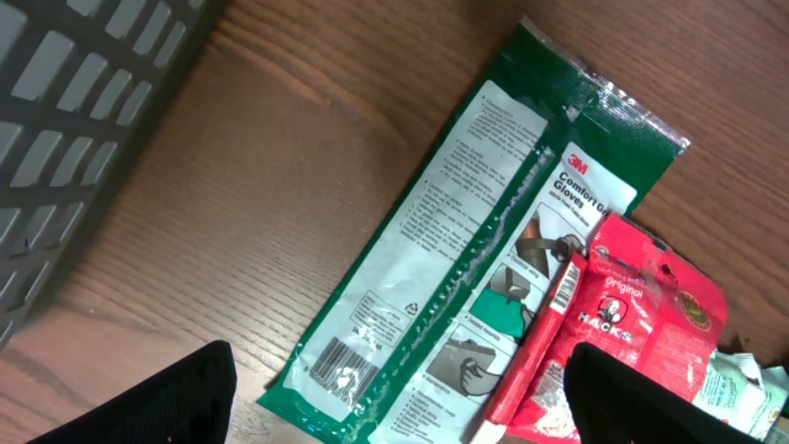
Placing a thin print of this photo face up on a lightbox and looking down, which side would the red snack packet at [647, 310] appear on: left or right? Right.
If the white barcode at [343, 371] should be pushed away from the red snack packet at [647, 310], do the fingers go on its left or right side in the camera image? Right.
